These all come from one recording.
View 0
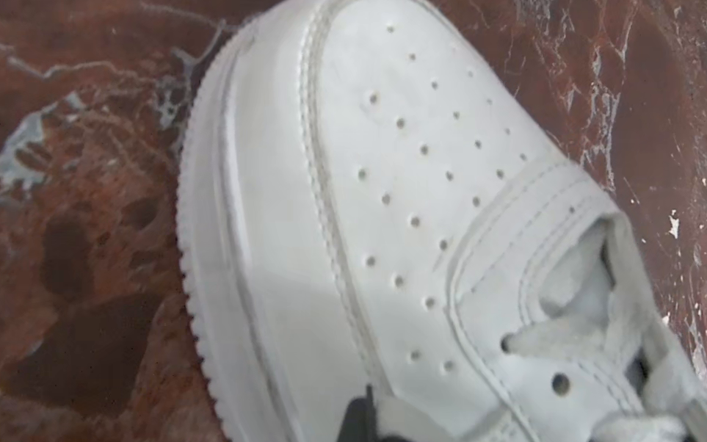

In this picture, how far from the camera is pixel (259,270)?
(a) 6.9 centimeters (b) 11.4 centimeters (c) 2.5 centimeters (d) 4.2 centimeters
b
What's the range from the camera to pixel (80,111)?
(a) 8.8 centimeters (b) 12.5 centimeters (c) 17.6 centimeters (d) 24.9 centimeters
b
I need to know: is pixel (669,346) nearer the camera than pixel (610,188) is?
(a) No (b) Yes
b
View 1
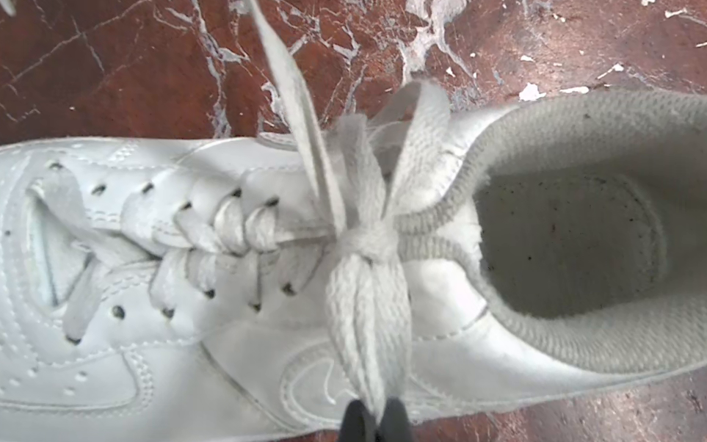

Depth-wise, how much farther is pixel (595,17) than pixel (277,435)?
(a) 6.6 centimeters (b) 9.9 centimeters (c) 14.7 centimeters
a
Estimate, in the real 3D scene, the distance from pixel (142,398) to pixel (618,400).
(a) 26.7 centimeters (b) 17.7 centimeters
b
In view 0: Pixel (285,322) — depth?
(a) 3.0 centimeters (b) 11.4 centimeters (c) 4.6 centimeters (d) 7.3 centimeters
b
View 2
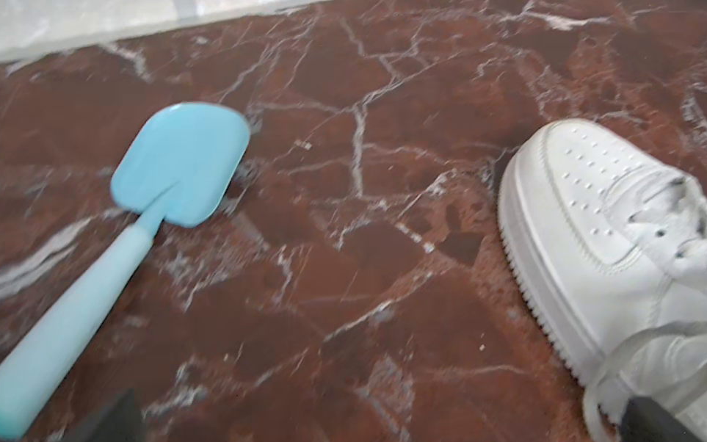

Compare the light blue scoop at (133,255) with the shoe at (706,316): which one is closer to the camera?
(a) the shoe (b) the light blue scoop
a
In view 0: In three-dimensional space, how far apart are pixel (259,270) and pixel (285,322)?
1.2 centimeters
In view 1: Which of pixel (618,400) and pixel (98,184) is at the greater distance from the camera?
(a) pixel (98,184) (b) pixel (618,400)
b
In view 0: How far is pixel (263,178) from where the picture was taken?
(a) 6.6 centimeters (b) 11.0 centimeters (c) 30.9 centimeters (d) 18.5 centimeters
b
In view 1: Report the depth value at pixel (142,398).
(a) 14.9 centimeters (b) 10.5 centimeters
a
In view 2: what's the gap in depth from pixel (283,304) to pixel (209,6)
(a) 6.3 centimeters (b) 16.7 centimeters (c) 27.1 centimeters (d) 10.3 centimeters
b
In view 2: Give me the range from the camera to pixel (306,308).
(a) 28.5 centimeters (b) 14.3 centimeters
a
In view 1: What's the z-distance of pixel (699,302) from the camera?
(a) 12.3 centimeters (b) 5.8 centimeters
a
